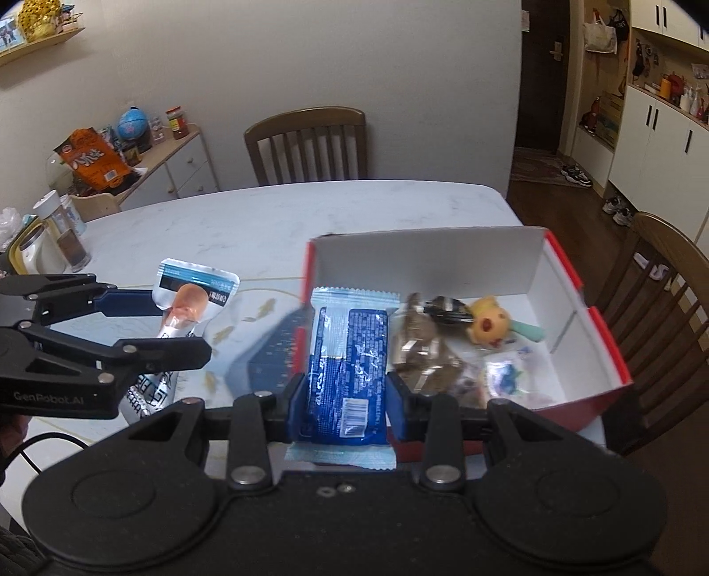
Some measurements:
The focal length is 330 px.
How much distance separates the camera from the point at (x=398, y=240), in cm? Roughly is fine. approximately 35 cm
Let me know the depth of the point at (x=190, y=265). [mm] approximately 196 mm
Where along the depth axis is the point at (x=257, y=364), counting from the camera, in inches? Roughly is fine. approximately 15 in
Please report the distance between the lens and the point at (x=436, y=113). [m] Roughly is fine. approximately 1.06 m
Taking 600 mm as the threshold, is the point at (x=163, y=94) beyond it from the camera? yes
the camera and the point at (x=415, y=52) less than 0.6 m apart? no
